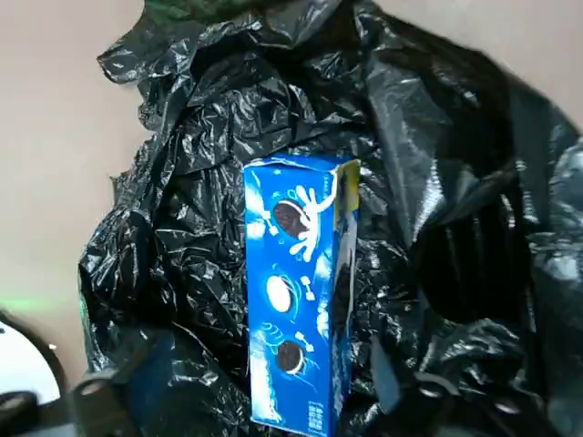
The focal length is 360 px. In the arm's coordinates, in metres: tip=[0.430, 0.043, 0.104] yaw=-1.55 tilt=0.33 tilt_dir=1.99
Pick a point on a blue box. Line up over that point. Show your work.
Blue box: at (301, 198)
Where the gripper would land: (305, 292)
Error right in the picture ≈ -0.003 m
Error up in the picture ≈ 0.054 m
Picture right, in the arm's axes = (cos(yaw), sin(yaw)) = (cos(-1.55), sin(-1.55)) = (0.021, -1.000)
Picture up, in the arm's axes = (-sin(yaw), cos(yaw)) = (1.000, 0.021)
Move = error right × picture right + error up × picture up = -0.003 × (0.021, -1.000) + 0.054 × (1.000, 0.021) = (0.054, 0.004) m
Target = tip + move = (0.430, 0.043) + (0.054, 0.004) = (0.484, 0.047) m
Length of the move = √(0.054² + 0.004²) = 0.054 m
Lined up before moving (within 0.02 m)? 0.054 ≥ 0.02, so no
